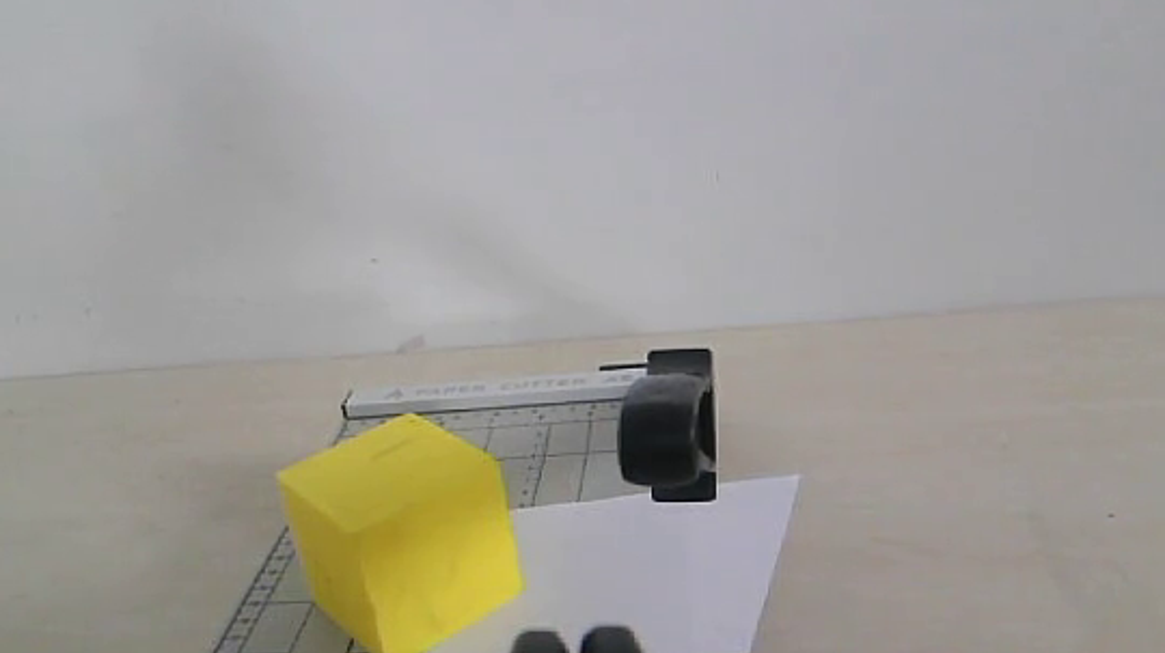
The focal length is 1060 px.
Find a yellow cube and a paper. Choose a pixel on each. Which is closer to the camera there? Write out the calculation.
Yellow cube: pixel (398, 513), depth ≈ 36.1 cm
Paper: pixel (680, 574), depth ≈ 40.7 cm
Comparison: 36.1 < 40.7
Closer: yellow cube
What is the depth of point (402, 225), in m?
0.68
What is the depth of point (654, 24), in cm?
59.8
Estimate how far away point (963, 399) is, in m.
0.57
